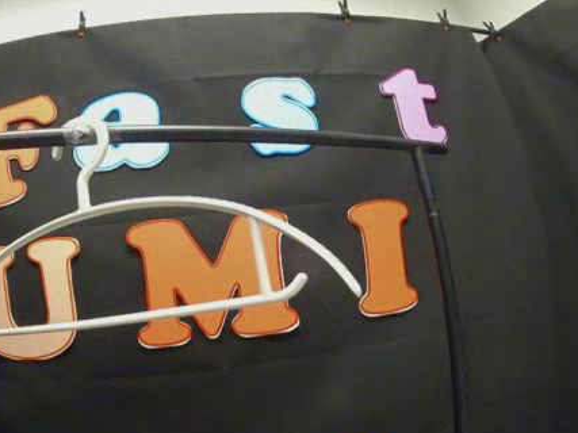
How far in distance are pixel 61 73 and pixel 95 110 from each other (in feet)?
0.620

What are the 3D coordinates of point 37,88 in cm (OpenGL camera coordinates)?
(-67.7, 42.6, -101.1)

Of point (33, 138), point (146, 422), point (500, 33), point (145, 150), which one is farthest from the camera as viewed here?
point (500, 33)

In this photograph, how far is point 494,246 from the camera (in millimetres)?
1156

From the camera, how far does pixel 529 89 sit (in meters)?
1.268

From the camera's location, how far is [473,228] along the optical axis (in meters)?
1.158

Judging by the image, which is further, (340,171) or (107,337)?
(340,171)

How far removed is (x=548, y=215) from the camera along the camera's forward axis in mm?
1209

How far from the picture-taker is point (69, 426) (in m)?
0.769

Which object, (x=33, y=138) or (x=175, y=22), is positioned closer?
(x=33, y=138)

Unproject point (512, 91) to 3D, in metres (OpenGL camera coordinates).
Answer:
(0.800, 0.513, -1.337)

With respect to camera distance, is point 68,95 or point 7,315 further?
point 68,95

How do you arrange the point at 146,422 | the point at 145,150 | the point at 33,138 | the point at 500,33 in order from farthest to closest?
1. the point at 500,33
2. the point at 145,150
3. the point at 146,422
4. the point at 33,138

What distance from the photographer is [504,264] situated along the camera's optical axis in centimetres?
114.8

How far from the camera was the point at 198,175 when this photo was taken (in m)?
1.049

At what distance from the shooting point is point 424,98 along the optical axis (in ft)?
4.131

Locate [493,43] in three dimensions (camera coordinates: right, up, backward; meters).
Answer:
(0.792, 0.749, -1.398)

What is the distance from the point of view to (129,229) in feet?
3.117

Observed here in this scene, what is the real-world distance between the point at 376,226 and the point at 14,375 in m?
0.964

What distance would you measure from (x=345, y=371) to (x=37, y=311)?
2.422 ft

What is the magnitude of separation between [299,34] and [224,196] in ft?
2.171

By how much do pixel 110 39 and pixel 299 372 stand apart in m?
1.145

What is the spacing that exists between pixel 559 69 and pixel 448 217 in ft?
2.352
